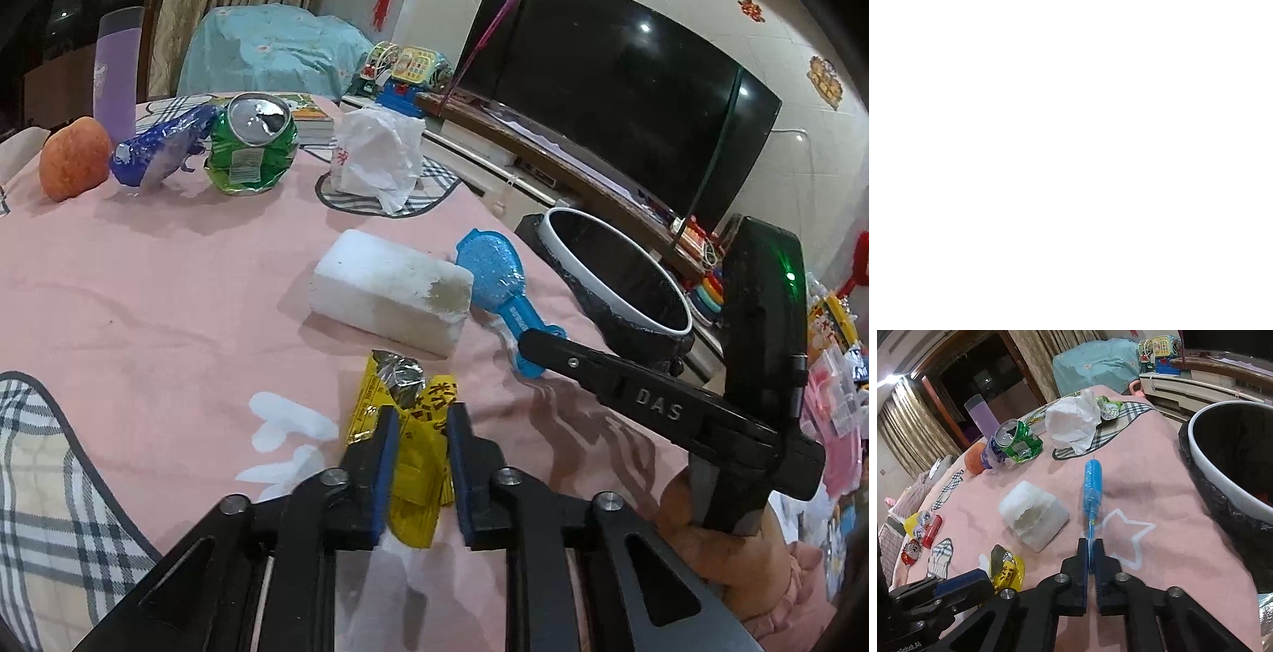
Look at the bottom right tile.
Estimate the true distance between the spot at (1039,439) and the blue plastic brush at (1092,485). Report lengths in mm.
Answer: 205 millimeters.
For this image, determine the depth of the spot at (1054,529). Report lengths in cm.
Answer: 15.2 centimeters.
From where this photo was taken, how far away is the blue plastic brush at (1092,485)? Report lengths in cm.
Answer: 13.4 centimeters.
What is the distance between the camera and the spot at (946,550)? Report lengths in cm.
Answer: 24.3 centimeters.
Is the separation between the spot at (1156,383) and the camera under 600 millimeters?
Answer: No.
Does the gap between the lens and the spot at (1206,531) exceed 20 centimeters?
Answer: No.
